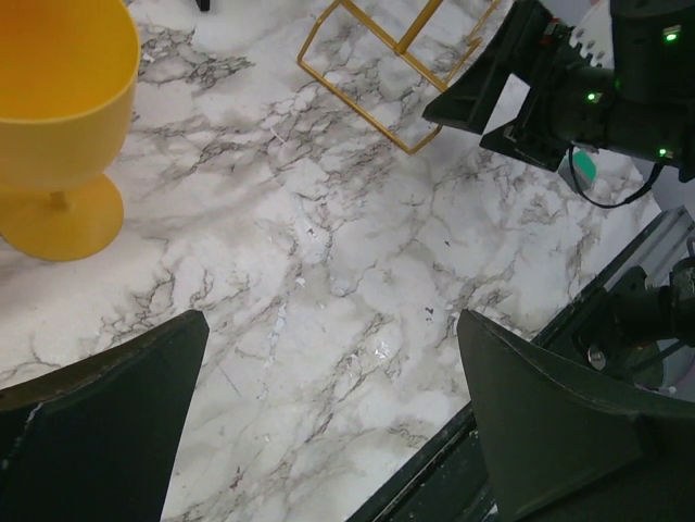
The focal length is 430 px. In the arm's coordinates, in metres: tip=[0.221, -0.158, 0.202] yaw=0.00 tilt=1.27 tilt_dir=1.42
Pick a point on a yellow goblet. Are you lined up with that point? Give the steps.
Yellow goblet: at (68, 53)
Spot straight below the gripper: (224, 375)
Offset right in the image ≈ -0.111 m
Offset up in the image ≈ 0.126 m
Image right, in the arm's axes = (cos(yaw), sin(yaw)) = (cos(0.00), sin(0.00)) = (1.000, 0.000)
Image up, in the arm's axes = (-sin(yaw), cos(yaw)) = (0.000, 1.000)
Move = offset right × image right + offset up × image up = -0.111 × (1.000, 0.000) + 0.126 × (0.000, 1.000) = (-0.111, 0.126) m
Goal = tip + move = (0.221, -0.158) + (-0.111, 0.126) = (0.110, -0.032) m
Length of the move = √((-0.111)² + 0.126²) = 0.168 m
Lined up (within 0.02 m)? 0.168 ≥ 0.02, so no
